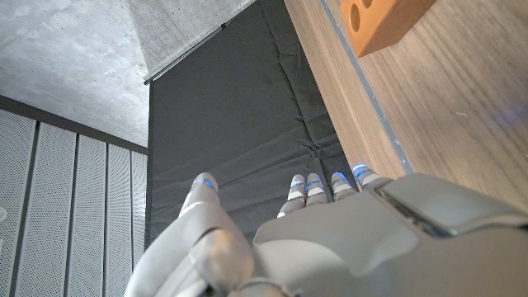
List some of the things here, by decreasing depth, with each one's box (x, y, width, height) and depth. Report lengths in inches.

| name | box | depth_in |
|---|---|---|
| black fabric backdrop | [147, 0, 204, 242] | 29.8 |
| orange brick | [341, 0, 95, 57] | 5.4 |

